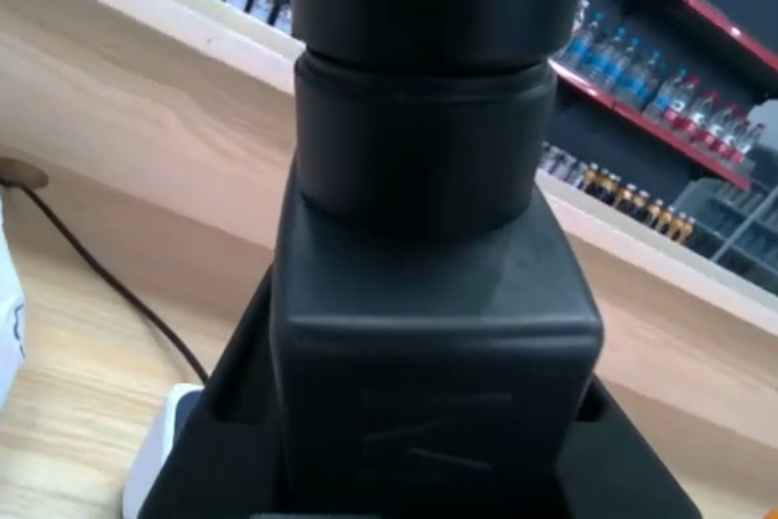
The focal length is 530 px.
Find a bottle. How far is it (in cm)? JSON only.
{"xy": [674, 117], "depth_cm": 192.2}
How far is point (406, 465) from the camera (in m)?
0.067
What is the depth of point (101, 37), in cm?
39.7
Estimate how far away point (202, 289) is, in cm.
39.4
